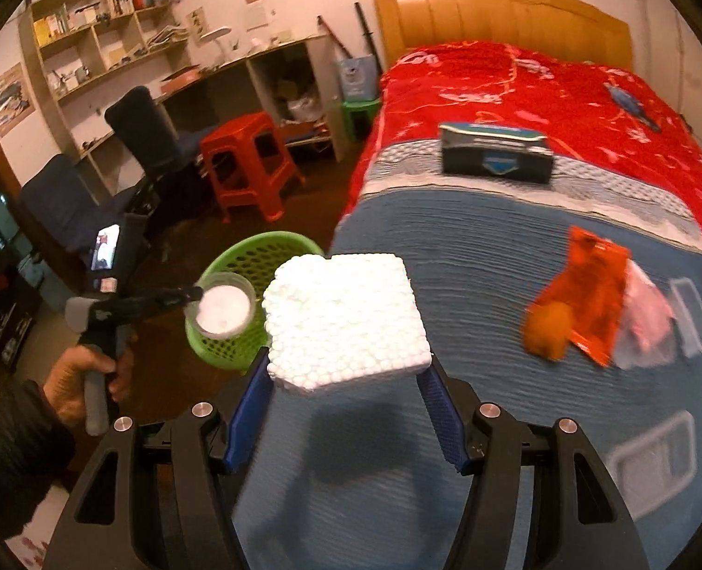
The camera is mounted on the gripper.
Input: Estimate the distance from the camera to the surface at column 348, row 57. [cm] Leave out the unit.
Output: 140.7
Input: I'd like to know the distance between the surface at column 542, row 363 and the surface at column 341, row 472. [cm] Leave out the unit.
Output: 16.1
Input: Depth check: is the surface at column 436, row 327 in front of the surface at column 420, row 495 from the camera's point of view?
Output: No
Input: What is the distance between the surface at column 420, row 495 and the surface at column 358, row 59, measured point to point, in cm? Leave out the unit.
Output: 183.6
Input: Report the point-to-point distance between the surface at column 154, row 204 and the surface at column 436, row 327. [cm] Leave out the unit.
Output: 184.0
Input: Tell which is farther away: the surface at column 341, row 472 or the surface at column 154, row 204.
Output: surface at column 154, row 204
Input: For this image, determine the depth of the surface at column 542, row 363. [cm] Leave out the unit.
Output: 17.2
